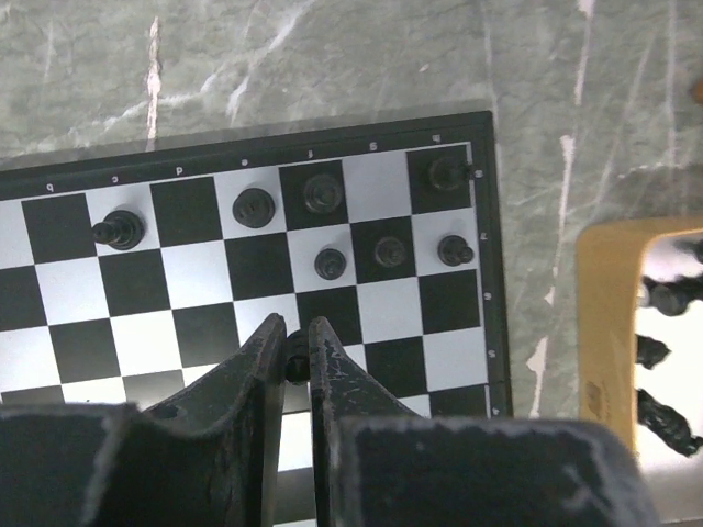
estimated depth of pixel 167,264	0.232m
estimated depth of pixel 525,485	0.032m
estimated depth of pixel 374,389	0.089m
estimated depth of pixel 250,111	0.242m
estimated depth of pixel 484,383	0.261m
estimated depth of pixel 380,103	0.250m
